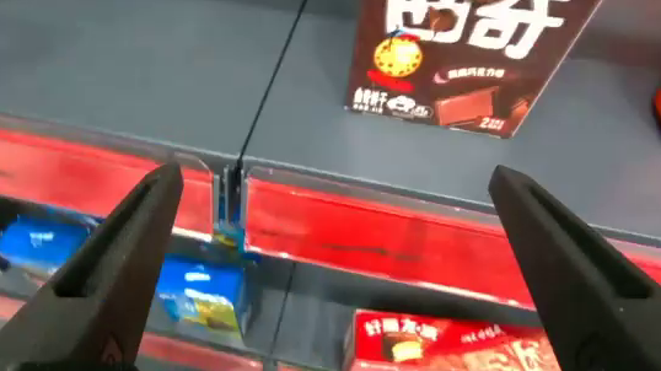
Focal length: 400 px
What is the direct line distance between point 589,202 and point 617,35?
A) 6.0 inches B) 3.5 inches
A
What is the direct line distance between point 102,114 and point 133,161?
1.2 inches.
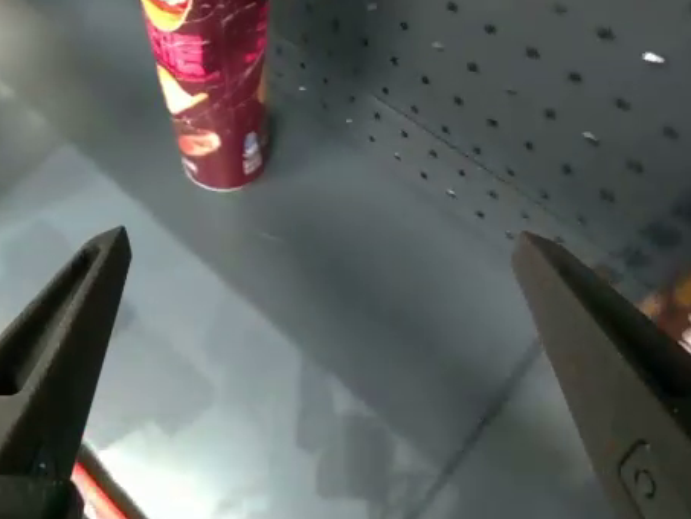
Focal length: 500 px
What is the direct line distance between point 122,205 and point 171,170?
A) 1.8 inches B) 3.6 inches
A
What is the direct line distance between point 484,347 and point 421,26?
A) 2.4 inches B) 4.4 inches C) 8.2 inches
C
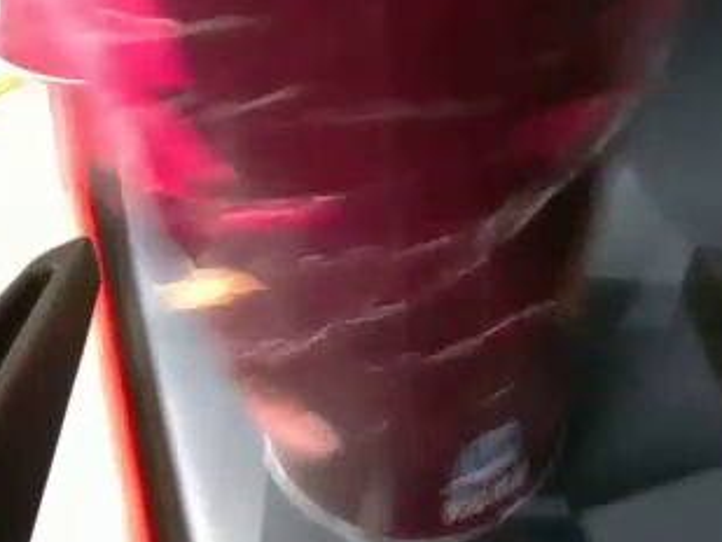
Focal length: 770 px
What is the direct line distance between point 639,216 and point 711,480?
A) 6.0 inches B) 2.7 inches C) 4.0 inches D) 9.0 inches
B
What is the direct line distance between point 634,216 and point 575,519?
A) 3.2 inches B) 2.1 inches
A
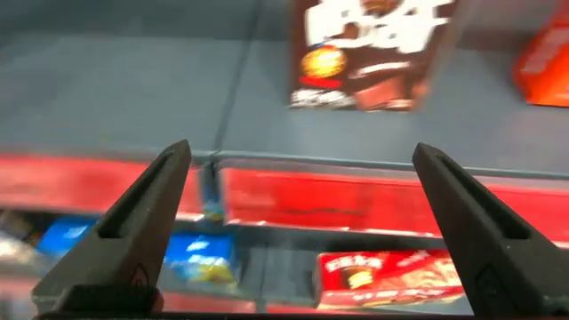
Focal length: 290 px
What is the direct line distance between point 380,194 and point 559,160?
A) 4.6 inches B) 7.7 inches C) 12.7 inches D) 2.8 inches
A
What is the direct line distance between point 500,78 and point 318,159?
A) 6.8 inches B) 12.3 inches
A
